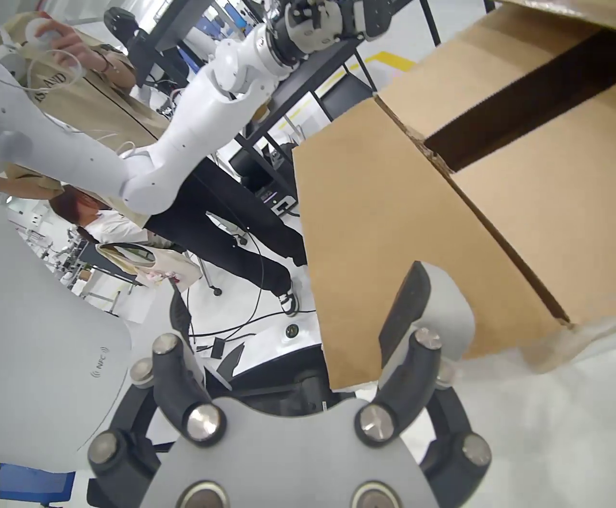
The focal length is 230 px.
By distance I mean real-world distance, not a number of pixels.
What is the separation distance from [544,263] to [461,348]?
78 mm

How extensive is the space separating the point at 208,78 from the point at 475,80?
1.303ft

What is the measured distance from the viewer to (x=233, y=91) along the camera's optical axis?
0.380 m

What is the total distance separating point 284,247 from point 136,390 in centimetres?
102.4

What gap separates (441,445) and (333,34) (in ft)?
1.369

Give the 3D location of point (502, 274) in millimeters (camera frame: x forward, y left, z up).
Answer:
(117, -106, -10)

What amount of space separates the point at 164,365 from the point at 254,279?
3.274 ft

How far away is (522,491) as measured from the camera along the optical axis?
166mm

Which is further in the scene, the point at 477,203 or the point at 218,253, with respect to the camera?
the point at 218,253

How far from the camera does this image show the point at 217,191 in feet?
2.740

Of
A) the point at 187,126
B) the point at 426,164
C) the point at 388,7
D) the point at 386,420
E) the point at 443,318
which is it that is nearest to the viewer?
the point at 386,420

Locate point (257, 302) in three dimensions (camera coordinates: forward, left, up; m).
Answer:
(1.459, 0.270, -0.304)

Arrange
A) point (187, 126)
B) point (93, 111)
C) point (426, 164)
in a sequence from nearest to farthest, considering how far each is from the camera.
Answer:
point (426, 164) → point (187, 126) → point (93, 111)

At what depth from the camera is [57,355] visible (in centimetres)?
25.4

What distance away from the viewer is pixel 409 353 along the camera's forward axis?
0.235 ft

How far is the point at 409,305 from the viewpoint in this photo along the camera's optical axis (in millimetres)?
89

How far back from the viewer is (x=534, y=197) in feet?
0.399

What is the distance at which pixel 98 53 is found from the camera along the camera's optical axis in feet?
1.991

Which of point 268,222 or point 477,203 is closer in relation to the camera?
point 477,203

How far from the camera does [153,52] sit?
0.524 m

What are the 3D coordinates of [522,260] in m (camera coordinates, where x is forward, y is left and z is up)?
(0.114, -0.115, -0.003)

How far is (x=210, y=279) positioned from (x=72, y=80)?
1522 mm

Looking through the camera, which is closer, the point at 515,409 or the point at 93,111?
the point at 515,409
